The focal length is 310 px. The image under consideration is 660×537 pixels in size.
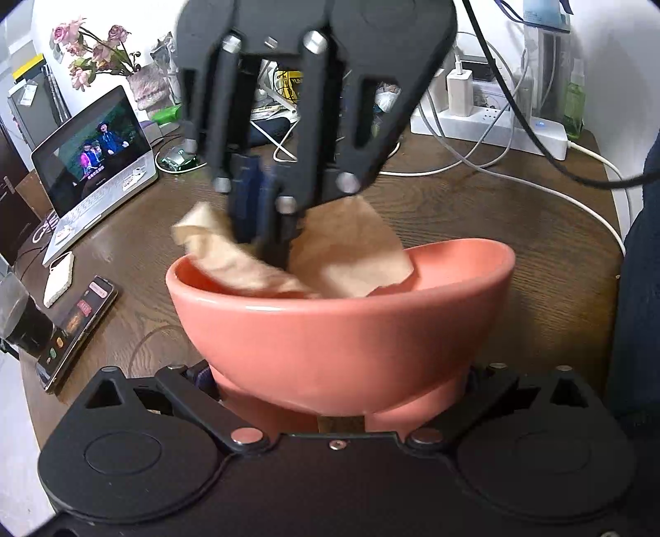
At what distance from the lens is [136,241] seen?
366mm

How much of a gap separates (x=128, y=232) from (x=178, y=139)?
38.4 cm

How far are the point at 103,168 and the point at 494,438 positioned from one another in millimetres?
853

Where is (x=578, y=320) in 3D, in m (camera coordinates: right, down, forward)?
(0.181, 0.037, 0.173)

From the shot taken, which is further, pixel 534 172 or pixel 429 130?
pixel 429 130

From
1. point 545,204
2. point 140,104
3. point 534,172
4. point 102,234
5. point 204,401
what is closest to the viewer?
point 204,401

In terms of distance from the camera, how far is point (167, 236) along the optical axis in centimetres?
35.1

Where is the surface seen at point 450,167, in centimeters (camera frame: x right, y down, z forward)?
(13.1, -11.8, 31.8)

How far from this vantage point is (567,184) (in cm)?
26.9

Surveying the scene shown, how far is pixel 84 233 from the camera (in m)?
0.44

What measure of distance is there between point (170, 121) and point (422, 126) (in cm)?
73.6

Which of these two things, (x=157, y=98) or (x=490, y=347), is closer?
(x=490, y=347)

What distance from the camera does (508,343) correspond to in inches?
7.03

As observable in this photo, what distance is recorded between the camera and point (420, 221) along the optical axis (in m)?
0.27

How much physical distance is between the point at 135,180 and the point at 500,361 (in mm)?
647

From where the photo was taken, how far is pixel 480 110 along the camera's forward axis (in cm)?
35.4

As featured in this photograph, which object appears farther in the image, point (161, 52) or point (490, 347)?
point (161, 52)

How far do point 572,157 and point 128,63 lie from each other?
1150 mm

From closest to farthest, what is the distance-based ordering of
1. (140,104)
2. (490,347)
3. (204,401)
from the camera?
(204,401), (490,347), (140,104)

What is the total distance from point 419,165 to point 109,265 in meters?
0.43

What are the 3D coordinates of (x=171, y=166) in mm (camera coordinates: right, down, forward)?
(-300, -191, 481)

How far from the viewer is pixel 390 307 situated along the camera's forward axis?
6.2 cm

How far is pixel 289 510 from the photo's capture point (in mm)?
40
